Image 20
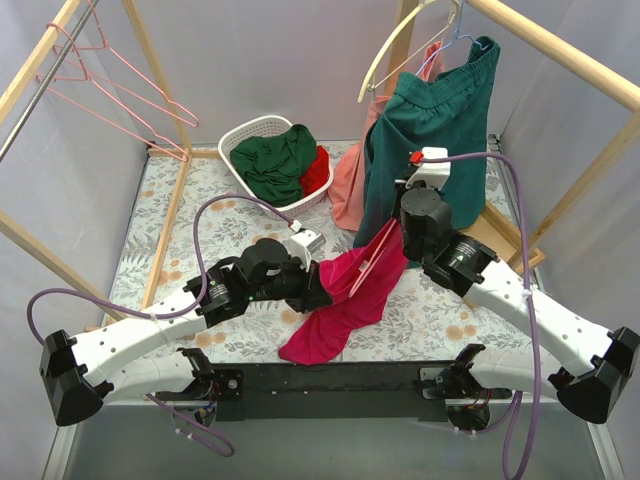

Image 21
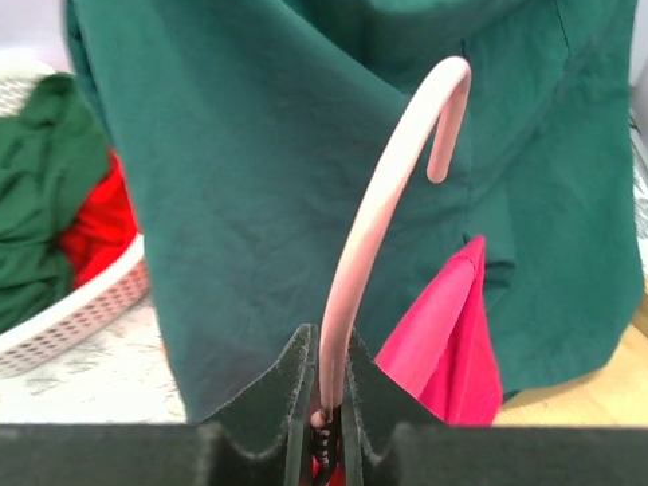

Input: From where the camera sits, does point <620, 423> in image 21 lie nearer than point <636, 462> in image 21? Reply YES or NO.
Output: NO
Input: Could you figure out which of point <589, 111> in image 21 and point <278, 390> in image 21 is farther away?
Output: Point <589, 111> in image 21
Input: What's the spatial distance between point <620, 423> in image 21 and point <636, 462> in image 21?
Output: 18.9 in
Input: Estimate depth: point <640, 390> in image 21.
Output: 17.5 in
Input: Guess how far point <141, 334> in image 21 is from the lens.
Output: 19.4 in
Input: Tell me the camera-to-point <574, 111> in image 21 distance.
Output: 18.4 in
